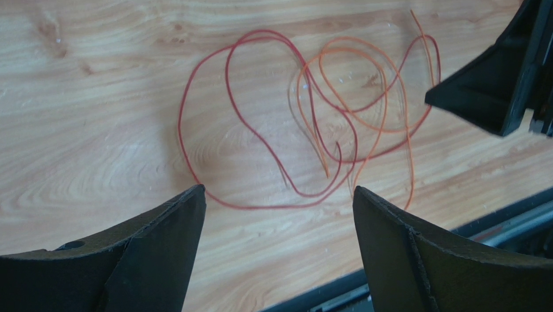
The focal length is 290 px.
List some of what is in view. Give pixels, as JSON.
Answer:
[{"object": "orange cable", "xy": [352, 41]}, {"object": "red cable", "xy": [262, 32]}]

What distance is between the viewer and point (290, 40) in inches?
10.71

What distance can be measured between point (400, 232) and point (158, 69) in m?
0.225

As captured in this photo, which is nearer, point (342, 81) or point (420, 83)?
point (342, 81)

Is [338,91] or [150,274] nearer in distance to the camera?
[150,274]

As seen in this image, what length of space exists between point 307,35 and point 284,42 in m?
0.025

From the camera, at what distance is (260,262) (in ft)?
0.944

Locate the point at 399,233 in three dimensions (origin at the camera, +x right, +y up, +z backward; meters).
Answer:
(0.039, -0.024, -0.090)

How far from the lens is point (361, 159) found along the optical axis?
310 mm

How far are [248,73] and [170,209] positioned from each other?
0.184m

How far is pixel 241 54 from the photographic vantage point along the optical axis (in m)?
0.260

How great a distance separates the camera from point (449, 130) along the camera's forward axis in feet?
1.130

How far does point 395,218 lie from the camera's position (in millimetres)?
97

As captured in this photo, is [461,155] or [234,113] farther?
[461,155]

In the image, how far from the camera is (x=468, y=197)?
367mm

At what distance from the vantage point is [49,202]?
0.745 ft

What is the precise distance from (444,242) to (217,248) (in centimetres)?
23.0

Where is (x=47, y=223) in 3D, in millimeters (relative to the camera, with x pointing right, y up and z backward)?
(-182, -54, -228)
